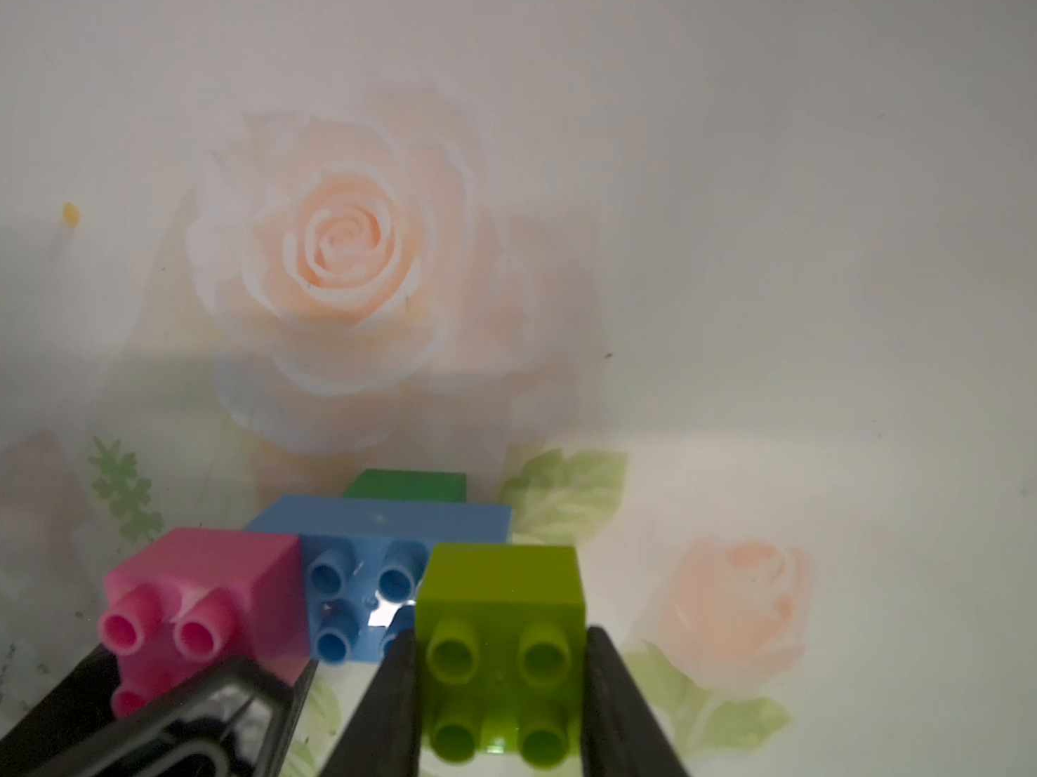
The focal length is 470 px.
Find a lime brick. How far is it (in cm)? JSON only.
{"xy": [503, 636], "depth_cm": 8.2}
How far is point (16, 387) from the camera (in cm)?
16.2
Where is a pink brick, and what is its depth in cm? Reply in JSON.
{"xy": [204, 594], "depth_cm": 9.9}
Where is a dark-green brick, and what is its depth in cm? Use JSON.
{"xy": [408, 485], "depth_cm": 14.1}
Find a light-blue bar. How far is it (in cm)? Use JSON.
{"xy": [376, 541], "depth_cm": 11.3}
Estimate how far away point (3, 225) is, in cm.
15.2
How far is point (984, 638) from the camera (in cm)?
13.6
